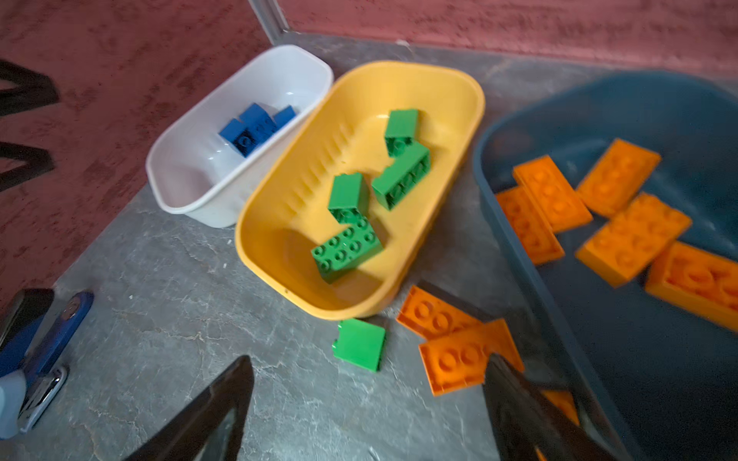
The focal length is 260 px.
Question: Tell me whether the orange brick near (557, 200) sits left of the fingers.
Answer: Nope.

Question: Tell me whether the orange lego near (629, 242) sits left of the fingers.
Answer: Nope.

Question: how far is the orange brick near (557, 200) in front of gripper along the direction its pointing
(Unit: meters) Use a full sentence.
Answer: Projected onto the approach axis, the distance from the fingertips to the orange brick near (557, 200) comes to 0.138 meters.

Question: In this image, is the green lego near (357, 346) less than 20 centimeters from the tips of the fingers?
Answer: Yep.

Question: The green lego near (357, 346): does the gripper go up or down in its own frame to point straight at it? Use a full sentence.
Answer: For pointing at the green lego near (357, 346), the required vertical shift in the gripper's own frame is down.

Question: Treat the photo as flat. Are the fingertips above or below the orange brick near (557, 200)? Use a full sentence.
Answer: In the photo, the fingertips are below the orange brick near (557, 200).

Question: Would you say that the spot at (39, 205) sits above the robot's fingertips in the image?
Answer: Yep.

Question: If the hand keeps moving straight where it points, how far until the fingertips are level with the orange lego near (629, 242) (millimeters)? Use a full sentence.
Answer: The forward offset of the orange lego near (629, 242) from the gripper's fingertips along the tool axis is 96 millimeters.

